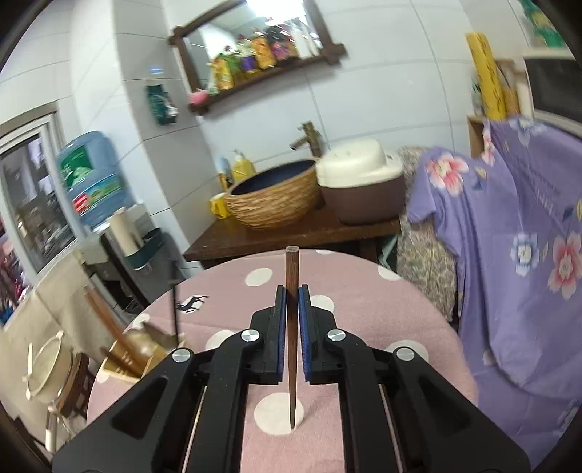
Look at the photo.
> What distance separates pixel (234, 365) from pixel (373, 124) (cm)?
99.3 centimeters
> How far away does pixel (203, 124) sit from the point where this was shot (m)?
0.988 meters
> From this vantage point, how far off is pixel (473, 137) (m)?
0.687 meters
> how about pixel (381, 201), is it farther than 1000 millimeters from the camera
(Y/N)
N
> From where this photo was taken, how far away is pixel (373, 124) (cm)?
82.8 centimeters
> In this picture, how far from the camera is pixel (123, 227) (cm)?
63.1 centimeters
